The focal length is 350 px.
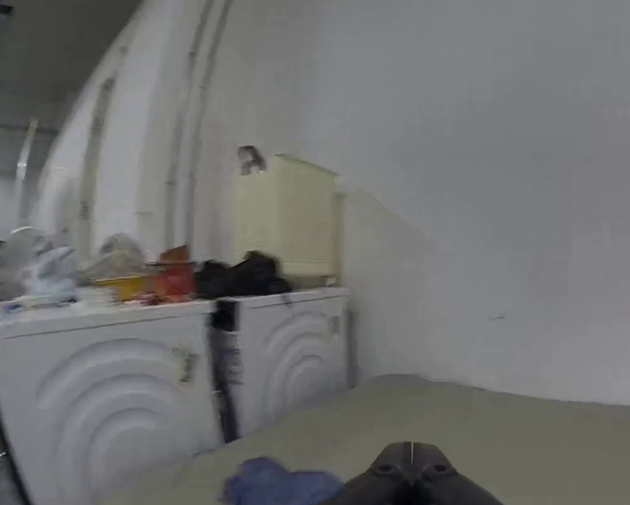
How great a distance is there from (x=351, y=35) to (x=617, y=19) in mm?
1258

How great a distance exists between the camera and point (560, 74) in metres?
0.994

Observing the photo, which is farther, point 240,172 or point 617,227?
point 240,172

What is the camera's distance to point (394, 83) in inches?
57.24

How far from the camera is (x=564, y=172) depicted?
98.6cm

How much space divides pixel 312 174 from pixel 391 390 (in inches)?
34.59

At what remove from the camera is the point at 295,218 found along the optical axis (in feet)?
4.335

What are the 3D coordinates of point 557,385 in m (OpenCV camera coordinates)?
(0.828, 0.457, 0.947)

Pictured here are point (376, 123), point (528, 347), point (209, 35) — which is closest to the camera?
point (528, 347)

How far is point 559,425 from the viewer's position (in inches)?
28.17

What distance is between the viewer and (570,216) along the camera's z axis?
0.970m

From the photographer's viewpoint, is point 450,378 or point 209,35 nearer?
point 450,378

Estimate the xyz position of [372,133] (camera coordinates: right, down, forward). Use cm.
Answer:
(23.4, -53.5, 151.0)

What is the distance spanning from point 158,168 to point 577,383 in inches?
81.36

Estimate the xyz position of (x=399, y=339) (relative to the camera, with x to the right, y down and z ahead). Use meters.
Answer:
(0.338, 0.353, 1.373)

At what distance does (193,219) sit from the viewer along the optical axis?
6.086ft

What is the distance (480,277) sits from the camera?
1.171 metres

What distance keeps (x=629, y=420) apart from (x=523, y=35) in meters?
1.480

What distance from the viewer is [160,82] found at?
5.499ft

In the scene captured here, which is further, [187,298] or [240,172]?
[240,172]

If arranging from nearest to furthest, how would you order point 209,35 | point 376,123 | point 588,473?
point 588,473 → point 376,123 → point 209,35

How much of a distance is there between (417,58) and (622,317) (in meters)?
1.349

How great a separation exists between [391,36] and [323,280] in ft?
3.920
